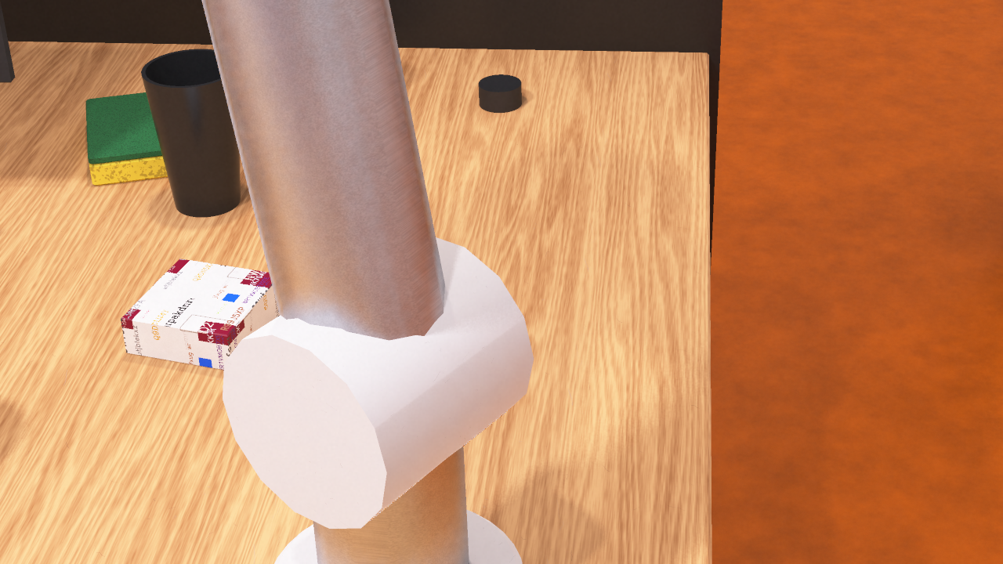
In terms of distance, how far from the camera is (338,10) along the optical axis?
661 mm

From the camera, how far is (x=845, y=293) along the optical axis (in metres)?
2.597

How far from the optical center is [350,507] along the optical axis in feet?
2.400

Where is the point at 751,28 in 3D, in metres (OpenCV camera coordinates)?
(0.536, -0.545, 3.536)

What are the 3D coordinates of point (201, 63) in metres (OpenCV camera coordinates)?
(-0.223, -0.163, 1.226)

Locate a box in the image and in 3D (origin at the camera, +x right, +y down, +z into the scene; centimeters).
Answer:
(199,313), at (-19.4, 2.0, 106.0)

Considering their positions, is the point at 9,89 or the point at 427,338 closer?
the point at 427,338

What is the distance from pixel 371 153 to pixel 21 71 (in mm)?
883

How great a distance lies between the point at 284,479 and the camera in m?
0.755

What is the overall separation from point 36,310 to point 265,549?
317 millimetres

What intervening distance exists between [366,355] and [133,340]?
399 mm

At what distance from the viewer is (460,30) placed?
148.4 centimetres

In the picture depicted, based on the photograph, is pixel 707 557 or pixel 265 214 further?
pixel 707 557

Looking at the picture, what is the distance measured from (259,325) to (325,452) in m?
0.367

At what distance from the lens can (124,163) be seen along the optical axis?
4.175 feet

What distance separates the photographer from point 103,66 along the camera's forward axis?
148.1cm

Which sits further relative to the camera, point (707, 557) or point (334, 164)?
point (707, 557)

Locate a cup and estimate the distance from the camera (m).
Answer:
[194, 131], 1.186 m

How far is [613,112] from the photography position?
136.8 cm
